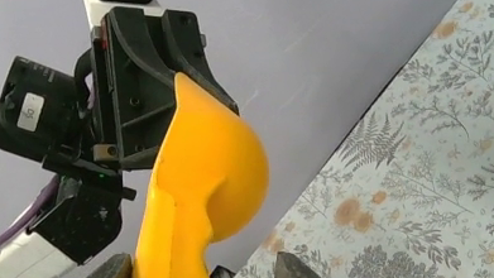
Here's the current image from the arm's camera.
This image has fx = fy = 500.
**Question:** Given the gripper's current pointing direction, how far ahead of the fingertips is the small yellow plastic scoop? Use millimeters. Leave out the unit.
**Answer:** 44

